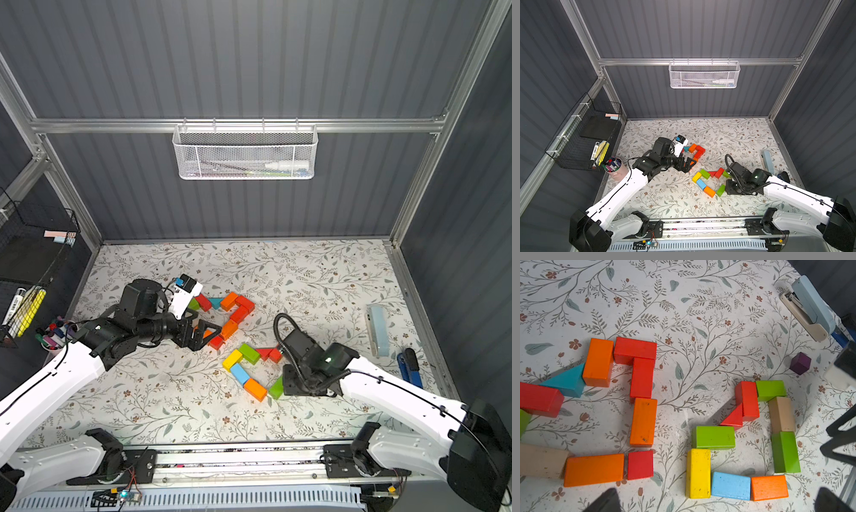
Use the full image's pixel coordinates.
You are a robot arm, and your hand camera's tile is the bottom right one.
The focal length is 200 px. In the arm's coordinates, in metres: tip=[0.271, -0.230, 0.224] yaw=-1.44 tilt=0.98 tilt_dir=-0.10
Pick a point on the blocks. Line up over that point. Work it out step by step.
Blocks: at (642, 422)
Where the gripper would land: (667, 494)
Error right in the image ≈ -0.045 m
Error up in the image ≈ 0.080 m
Image right, in the arm's axes = (cos(yaw), sin(yaw)) = (cos(-1.44), sin(-1.44)) = (0.130, -0.991)
Image up, in the arm's axes = (-sin(yaw), cos(yaw)) = (0.991, 0.130)
Move = error right · image right + error up · image up = -0.045 · (0.130, -0.991) + 0.080 · (0.991, 0.130) = (0.073, 0.055) m
Target = tip + move = (0.271, -0.230) + (0.073, 0.055) = (0.344, -0.175) m
Length of the move = √(0.073² + 0.055²) = 0.091 m
Already lined up (within 0.02 m)? 0.091 ≥ 0.02, so no
